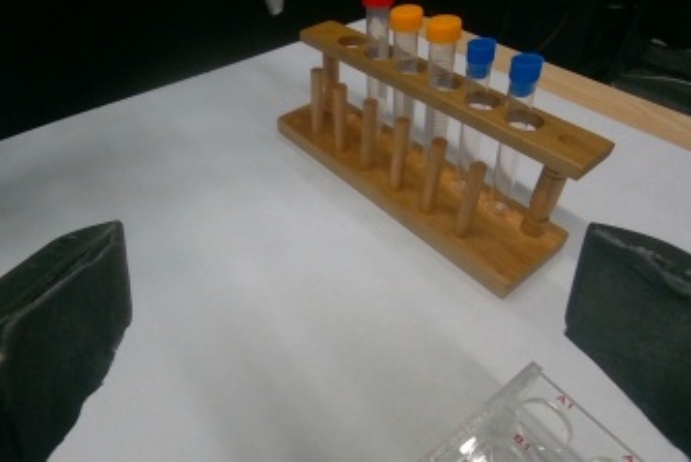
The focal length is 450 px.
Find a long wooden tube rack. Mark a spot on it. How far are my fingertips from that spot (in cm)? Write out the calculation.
Where the fingertips would meet: pixel (336, 239), depth ~ 11.2 cm
Long wooden tube rack: pixel (497, 245), depth ~ 28.7 cm
Ahead = object depth - fingertip depth = 28.7 - 11.2 = 17.5 cm
Right of the fingertips ~ 11.7 cm
Down from the fingertips ~ 1.4 cm
Total distance = sqrt(ahead**2 + right**2 + down**2) = sqrt(17.5**2 + 11.7**2 + 1.4**2) = 21.1 cm
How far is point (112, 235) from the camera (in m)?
0.082
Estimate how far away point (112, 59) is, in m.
1.154
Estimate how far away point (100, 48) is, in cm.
112.7
